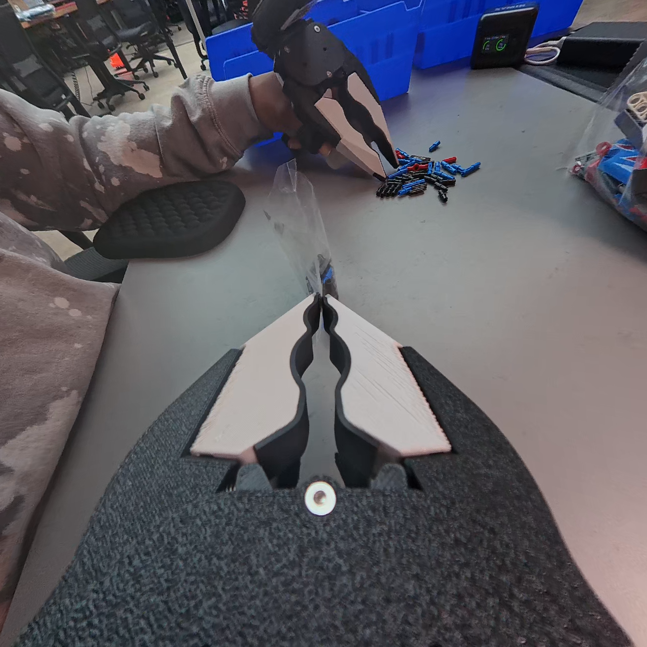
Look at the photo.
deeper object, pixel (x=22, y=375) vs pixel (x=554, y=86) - pixel (x=554, y=86)
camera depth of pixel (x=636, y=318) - 17.5 centimetres
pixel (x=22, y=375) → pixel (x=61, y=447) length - 5.2 centimetres
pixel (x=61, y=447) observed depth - 17.6 centimetres
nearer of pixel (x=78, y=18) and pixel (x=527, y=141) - pixel (x=527, y=141)
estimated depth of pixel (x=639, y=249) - 20.3 centimetres
